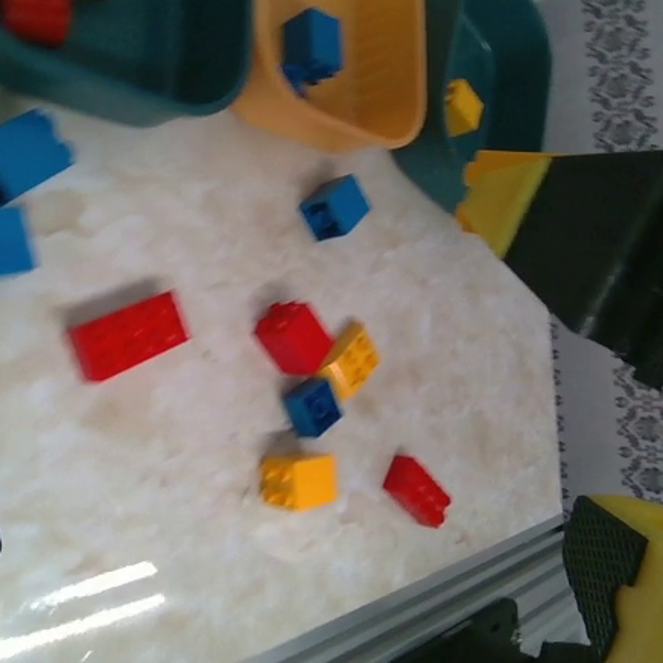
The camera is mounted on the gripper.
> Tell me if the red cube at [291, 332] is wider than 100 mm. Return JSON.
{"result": false}
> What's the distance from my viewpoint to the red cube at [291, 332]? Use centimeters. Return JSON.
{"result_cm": 38.9}
